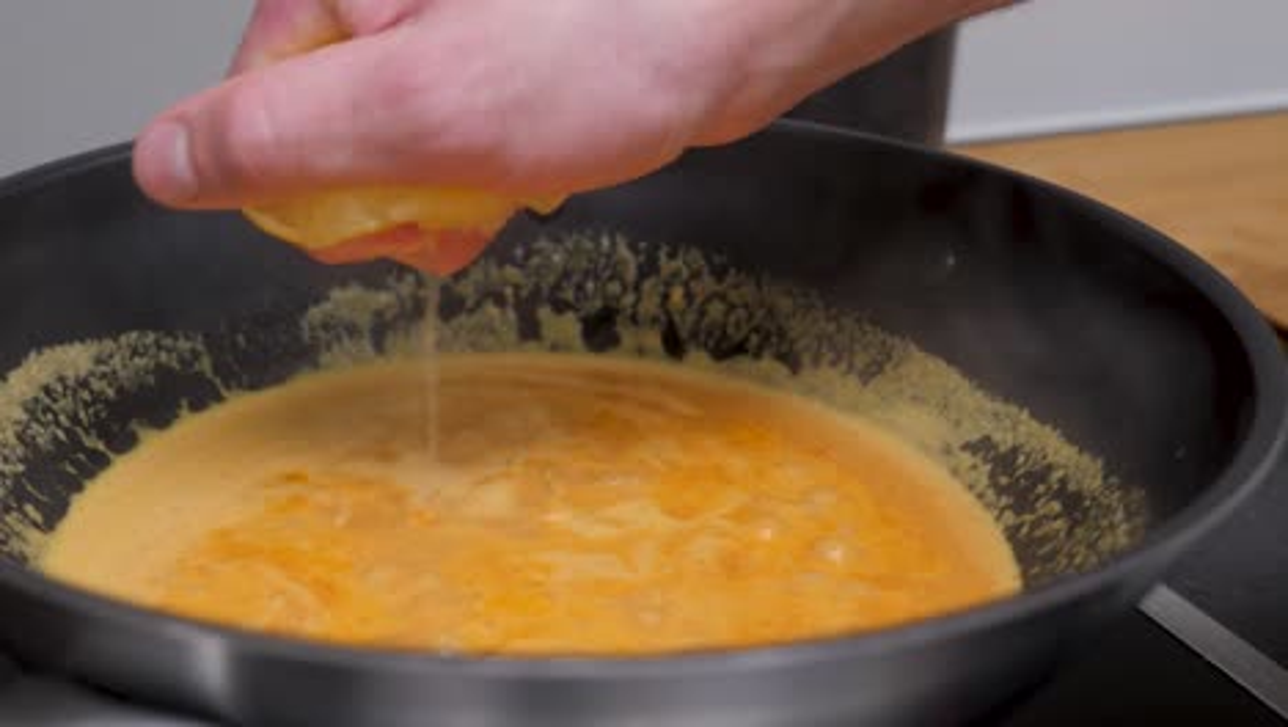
**Question:** Not the pixel distance, the real one: how far is the stream of lemon juice near (427, 367) from the point at (700, 202)?
**Answer:** roughly 73 millimeters

**Question:** How far is the point at (422, 395) away from the point at (392, 155)?
**Answer:** roughly 156 millimeters

**Question:** What's the depth of the stream of lemon juice in this frame?
**Answer:** roughly 551 millimeters

**Question:** How far off is the point at (306, 9) from whoever took this picture?
**Answer:** roughly 430 millimeters

**Question:** I want to know how far the point at (422, 395) is from the camera.
**Answer:** roughly 544 millimeters

